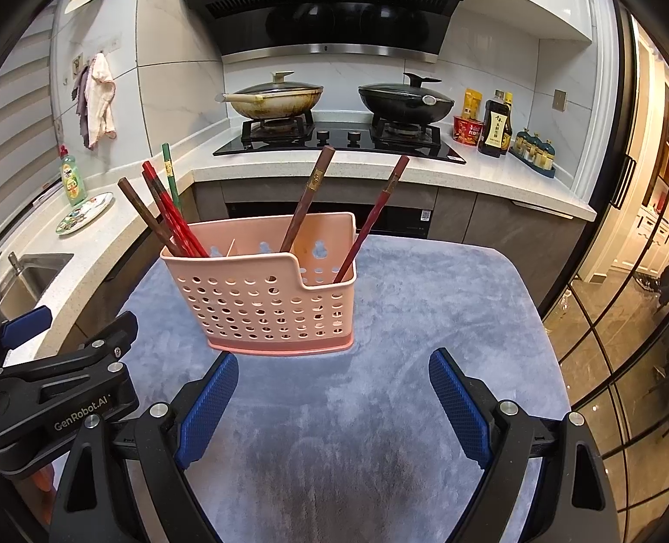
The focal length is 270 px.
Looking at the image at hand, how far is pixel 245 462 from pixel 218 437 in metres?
0.040

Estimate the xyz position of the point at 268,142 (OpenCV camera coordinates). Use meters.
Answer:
(-0.206, -0.409, 0.758)

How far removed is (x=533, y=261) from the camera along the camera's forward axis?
0.770 m

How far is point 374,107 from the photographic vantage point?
73.3 cm

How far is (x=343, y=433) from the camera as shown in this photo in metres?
0.230

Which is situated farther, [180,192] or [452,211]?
[452,211]

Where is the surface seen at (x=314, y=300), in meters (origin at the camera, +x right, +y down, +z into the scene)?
(-0.019, 0.027, 0.250)

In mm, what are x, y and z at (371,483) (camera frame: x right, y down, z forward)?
(35, 195, 189)

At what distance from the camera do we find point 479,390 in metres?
0.075

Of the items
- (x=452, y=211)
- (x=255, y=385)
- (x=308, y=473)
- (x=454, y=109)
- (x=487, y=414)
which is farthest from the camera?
(x=454, y=109)

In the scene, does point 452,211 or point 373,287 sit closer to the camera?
point 373,287

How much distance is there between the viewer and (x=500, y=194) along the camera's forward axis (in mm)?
618

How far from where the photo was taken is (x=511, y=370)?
0.268 meters

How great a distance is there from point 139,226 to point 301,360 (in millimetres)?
462

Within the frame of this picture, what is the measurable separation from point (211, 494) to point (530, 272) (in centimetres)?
108.2

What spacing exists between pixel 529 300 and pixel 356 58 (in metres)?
1.088

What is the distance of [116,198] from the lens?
1.781 feet

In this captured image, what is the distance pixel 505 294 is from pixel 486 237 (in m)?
0.437

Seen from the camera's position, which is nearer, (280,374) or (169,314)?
(280,374)

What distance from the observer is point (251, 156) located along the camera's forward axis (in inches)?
26.77

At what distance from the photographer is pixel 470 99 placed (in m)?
0.874

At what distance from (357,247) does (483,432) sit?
0.691 feet

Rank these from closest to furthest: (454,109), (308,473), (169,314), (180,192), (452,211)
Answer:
(308,473), (169,314), (180,192), (452,211), (454,109)
